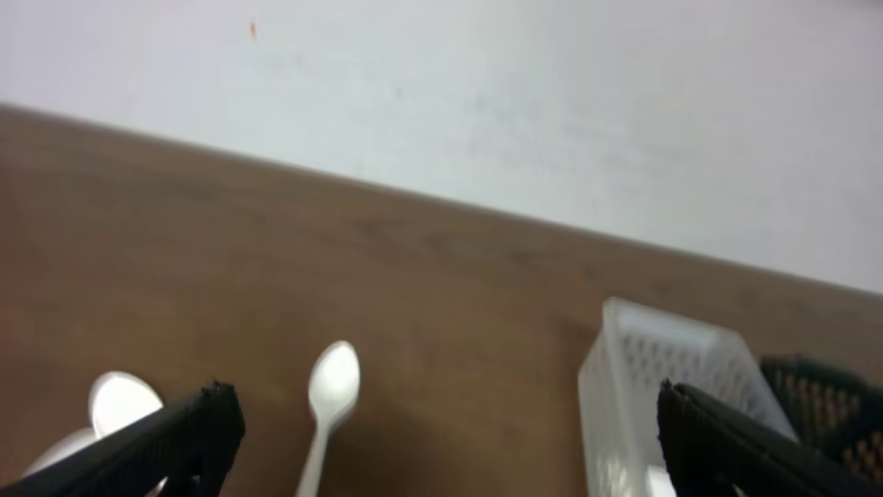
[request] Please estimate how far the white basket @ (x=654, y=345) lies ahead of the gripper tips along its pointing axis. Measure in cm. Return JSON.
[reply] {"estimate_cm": 24.7}
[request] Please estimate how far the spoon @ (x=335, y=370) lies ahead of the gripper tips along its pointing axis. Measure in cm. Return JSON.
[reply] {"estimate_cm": 21.1}
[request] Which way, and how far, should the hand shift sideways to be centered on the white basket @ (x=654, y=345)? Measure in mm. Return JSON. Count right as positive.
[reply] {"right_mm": 185}
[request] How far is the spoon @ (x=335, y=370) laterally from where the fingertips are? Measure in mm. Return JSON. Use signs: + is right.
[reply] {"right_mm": -88}
